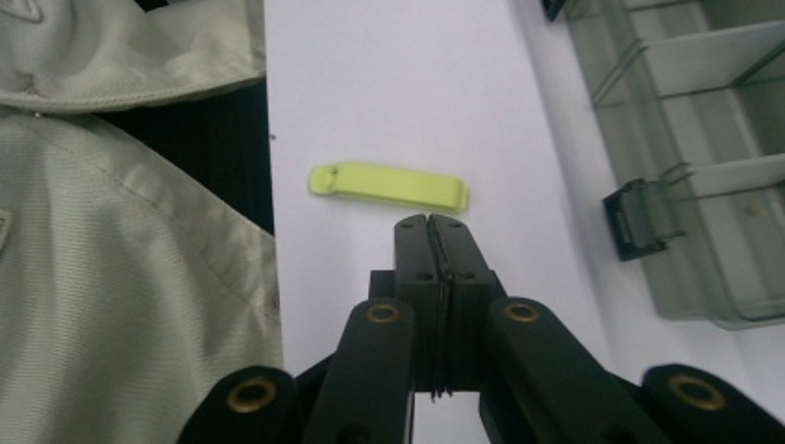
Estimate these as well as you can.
how wide the bar at column 389, row 185 is? In inches, please.
Answer:
0.6 inches.
how long the bar at column 389, row 185 in real life
In inches, please.
Answer:
2.7 inches.
The bar at column 389, row 185 is how far from the camera? In inches, please.
Answer:
6.7 inches.
